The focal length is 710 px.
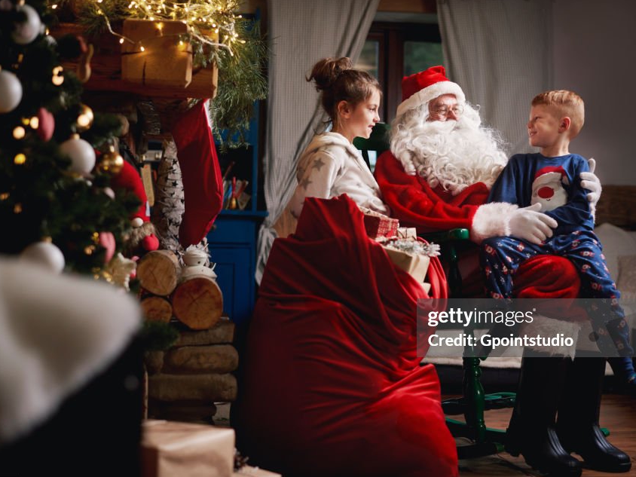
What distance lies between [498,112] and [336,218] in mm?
2819

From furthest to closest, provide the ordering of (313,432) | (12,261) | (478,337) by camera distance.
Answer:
(478,337), (313,432), (12,261)

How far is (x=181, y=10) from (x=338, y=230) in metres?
0.81

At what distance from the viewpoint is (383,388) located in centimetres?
210

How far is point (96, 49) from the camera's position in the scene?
2.03 meters

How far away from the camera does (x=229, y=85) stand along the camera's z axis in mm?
2570

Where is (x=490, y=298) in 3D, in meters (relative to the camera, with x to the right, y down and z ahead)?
(0.58, 0.20, 2.37)

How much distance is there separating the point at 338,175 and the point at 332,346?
78 centimetres

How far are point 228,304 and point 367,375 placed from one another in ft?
7.15

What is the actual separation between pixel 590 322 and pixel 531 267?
26 cm

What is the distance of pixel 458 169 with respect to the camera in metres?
2.83

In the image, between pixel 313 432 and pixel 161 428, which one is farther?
pixel 313 432

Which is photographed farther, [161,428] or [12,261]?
[161,428]

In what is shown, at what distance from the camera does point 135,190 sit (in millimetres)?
2106

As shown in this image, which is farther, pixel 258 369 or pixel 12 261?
pixel 258 369

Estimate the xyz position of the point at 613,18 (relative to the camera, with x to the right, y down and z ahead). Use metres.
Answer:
(2.08, -1.56, 4.96)

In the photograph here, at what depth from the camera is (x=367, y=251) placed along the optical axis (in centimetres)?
223

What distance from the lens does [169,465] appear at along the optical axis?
140 cm

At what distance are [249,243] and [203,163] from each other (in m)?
1.83

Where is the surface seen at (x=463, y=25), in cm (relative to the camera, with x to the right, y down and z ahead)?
(99, -144, 480)

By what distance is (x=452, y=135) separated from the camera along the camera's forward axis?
2.92 m

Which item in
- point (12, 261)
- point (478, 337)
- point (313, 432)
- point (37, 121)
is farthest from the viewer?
point (478, 337)

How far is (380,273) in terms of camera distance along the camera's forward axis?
2.23 meters
